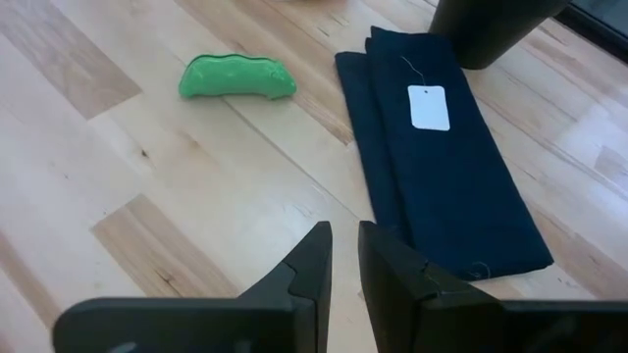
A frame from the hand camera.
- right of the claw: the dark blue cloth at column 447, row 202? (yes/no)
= yes
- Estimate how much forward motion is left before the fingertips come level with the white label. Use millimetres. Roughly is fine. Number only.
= 210
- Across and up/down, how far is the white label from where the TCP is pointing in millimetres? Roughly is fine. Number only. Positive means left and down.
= -95, -18
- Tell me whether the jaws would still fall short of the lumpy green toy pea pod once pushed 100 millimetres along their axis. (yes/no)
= yes
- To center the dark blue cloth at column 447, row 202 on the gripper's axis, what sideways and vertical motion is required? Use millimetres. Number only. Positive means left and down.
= -93, 50
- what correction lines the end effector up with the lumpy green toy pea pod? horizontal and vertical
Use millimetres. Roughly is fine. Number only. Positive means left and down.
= 75, -45
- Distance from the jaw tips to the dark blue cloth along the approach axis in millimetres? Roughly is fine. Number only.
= 133
